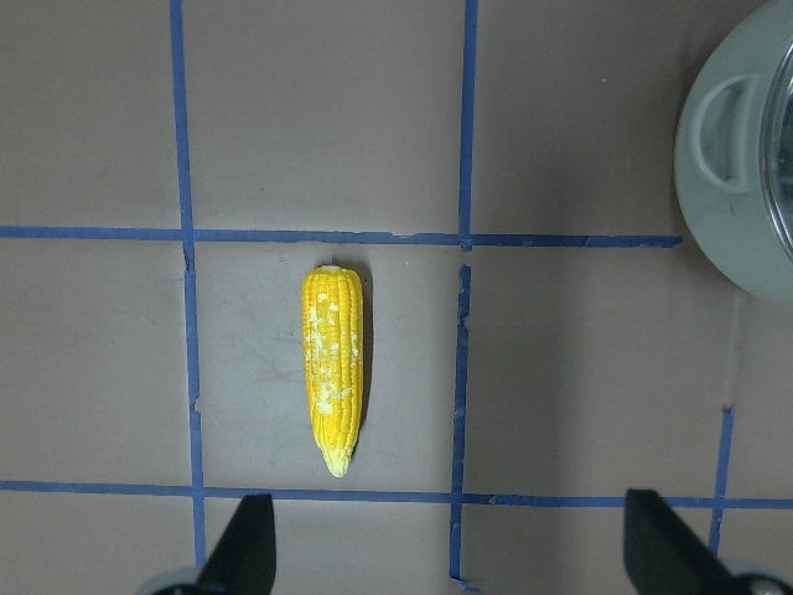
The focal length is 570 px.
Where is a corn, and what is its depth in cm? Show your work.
Pixel: (336, 367)
Edge pixels: (331, 265), (338, 476)
Apparent size = √((338 - 331)² + (476 - 265)²) = 211 px
Real size ≈ 18.8 cm
Depth = focal length × real size / apparent size = 570 × 18.8 / 211 = 50.8 cm
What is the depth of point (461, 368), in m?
0.513
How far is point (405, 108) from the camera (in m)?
0.477
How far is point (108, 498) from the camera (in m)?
0.540
